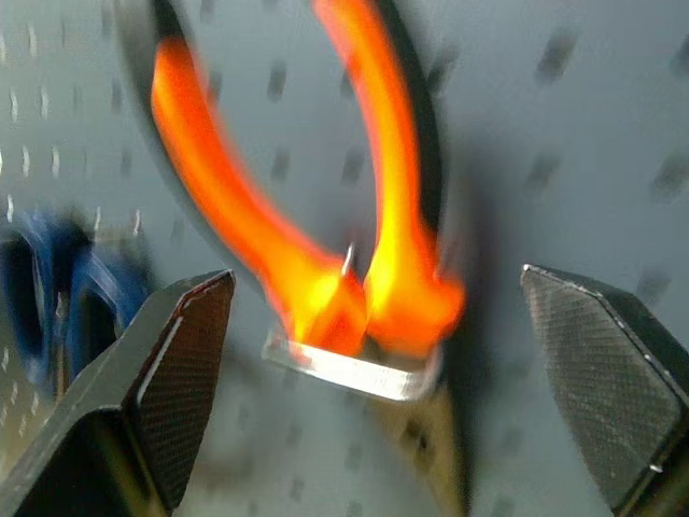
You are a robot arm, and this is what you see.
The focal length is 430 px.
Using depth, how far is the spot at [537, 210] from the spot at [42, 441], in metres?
0.113 m
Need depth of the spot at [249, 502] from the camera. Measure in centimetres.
18.7 cm
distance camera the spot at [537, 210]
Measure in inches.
4.4 in
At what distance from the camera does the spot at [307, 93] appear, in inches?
4.9 in
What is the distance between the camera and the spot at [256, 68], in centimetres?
13.0 cm
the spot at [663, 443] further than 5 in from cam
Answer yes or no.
no
